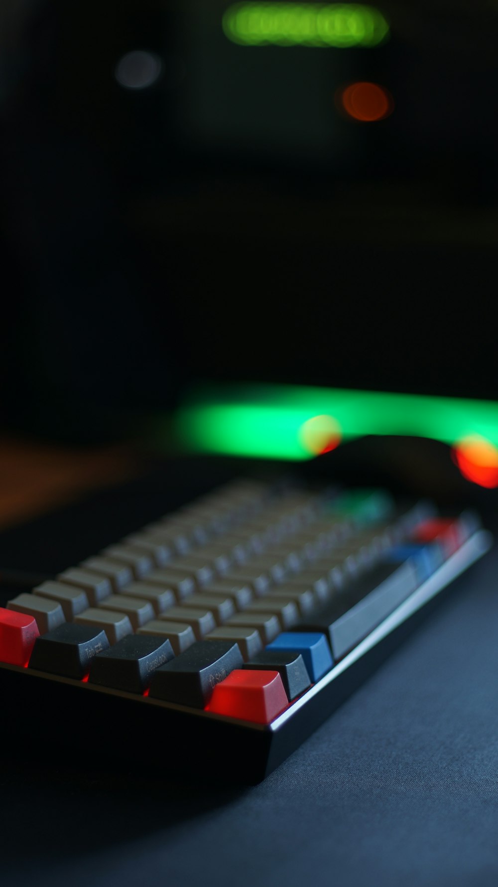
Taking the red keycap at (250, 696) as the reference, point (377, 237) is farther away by 30.2 centimetres.
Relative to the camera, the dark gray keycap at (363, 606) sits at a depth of 45.0 centimetres.
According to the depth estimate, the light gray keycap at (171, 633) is 41.3 centimetres from the camera.
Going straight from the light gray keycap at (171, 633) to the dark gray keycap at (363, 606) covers 7.1 centimetres.
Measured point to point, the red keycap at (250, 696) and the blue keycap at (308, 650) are 3.4 centimetres apart.
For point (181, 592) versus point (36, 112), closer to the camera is point (181, 592).
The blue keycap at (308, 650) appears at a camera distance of 41.1 centimetres.
